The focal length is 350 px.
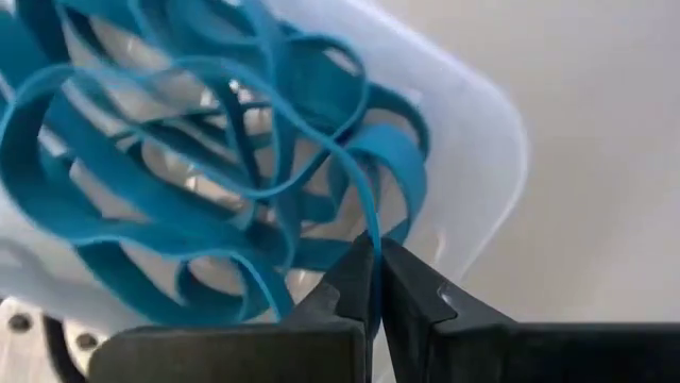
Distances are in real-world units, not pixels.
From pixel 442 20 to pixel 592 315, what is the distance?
0.194 meters

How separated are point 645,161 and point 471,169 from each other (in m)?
0.094

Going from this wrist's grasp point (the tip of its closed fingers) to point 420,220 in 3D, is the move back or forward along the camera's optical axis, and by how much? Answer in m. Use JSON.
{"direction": "forward", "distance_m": 0.074}

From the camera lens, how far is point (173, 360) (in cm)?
3.6

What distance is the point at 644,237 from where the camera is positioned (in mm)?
194

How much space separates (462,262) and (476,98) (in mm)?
88

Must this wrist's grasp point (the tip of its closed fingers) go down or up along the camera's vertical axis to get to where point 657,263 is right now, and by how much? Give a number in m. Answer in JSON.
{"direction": "down", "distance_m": 0.021}

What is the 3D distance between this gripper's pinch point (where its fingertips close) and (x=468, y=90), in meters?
0.101

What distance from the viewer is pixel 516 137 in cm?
17.3

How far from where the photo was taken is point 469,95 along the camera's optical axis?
0.165 metres

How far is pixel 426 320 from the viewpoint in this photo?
0.061 meters

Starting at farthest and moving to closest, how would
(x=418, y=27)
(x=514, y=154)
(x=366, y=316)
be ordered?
1. (x=514, y=154)
2. (x=418, y=27)
3. (x=366, y=316)

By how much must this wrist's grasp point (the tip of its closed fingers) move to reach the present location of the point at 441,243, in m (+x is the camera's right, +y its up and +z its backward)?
(0.044, -0.007, -0.078)

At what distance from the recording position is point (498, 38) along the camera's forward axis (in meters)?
0.158

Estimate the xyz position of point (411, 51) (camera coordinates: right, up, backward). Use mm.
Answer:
(32, 66, -158)

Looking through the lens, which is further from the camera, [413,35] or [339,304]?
[413,35]

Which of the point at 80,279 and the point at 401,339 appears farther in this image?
the point at 80,279

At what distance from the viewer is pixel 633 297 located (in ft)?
0.674

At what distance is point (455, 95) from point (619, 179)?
0.104 m

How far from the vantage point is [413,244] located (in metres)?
0.187

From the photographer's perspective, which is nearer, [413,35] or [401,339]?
[401,339]

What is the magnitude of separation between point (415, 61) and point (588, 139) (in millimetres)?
99

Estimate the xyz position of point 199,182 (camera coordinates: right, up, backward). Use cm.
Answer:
(-6.7, 0.6, -15.8)

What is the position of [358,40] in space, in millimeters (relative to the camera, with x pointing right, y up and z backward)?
(7, 70, -155)

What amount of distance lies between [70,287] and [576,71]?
27.6cm

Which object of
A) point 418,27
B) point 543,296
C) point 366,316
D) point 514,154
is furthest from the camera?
point 543,296

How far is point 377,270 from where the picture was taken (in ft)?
0.289
